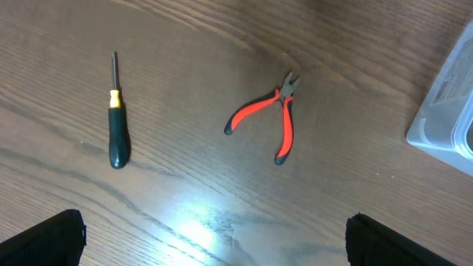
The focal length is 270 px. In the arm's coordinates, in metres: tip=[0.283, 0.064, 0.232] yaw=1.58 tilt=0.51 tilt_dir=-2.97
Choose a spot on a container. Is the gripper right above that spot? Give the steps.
Container: at (444, 132)
Where the gripper would land: (232, 168)
Error right in the image ≈ 0.197 m
Error up in the image ≈ 0.043 m
Image right, in the arm's axes = (cos(yaw), sin(yaw)) = (cos(1.58), sin(1.58)) = (-0.009, 1.000)
Image up, in the arm's axes = (-sin(yaw), cos(yaw)) = (-1.000, -0.009)
Move = error right × image right + error up × image up = 0.197 × (-0.009, 1.000) + 0.043 × (-1.000, -0.009) = (-0.045, 0.197) m
Goal = tip + move = (0.283, 0.064) + (-0.045, 0.197) = (0.238, 0.261) m
Length of the move = √((-0.045)² + 0.197²) = 0.202 m
Lined up (within 0.02 m)? 0.202 ≥ 0.02, so no
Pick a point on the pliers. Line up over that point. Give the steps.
Pliers: at (281, 94)
Where the gripper would land: (232, 168)
Error right in the image ≈ 0.059 m
Error up in the image ≈ 0.090 m
Image right, in the arm's axes = (cos(yaw), sin(yaw)) = (cos(1.58), sin(1.58)) = (-0.009, 1.000)
Image up, in the arm's axes = (-sin(yaw), cos(yaw)) = (-1.000, -0.009)
Move = error right × image right + error up × image up = 0.059 × (-0.009, 1.000) + 0.090 × (-1.000, -0.009) = (-0.091, 0.058) m
Goal = tip + move = (0.283, 0.064) + (-0.091, 0.058) = (0.192, 0.122) m
Length of the move = √((-0.091)² + 0.058²) = 0.108 m
Lined up before moving (within 0.02 m)? 0.108 ≥ 0.02, so no
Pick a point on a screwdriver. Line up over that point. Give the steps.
Screwdriver: at (118, 143)
Where the gripper would land: (232, 168)
Error right in the image ≈ -0.141 m
Error up in the image ≈ 0.028 m
Image right, in the arm's axes = (cos(yaw), sin(yaw)) = (cos(1.58), sin(1.58)) = (-0.009, 1.000)
Image up, in the arm's axes = (-sin(yaw), cos(yaw)) = (-1.000, -0.009)
Move = error right × image right + error up × image up = -0.141 × (-0.009, 1.000) + 0.028 × (-1.000, -0.009) = (-0.027, -0.141) m
Goal = tip + move = (0.283, 0.064) + (-0.027, -0.141) = (0.256, -0.077) m
Length of the move = √((-0.027)² + (-0.141)²) = 0.144 m
Lined up before moving (within 0.02 m)? 0.144 ≥ 0.02, so no
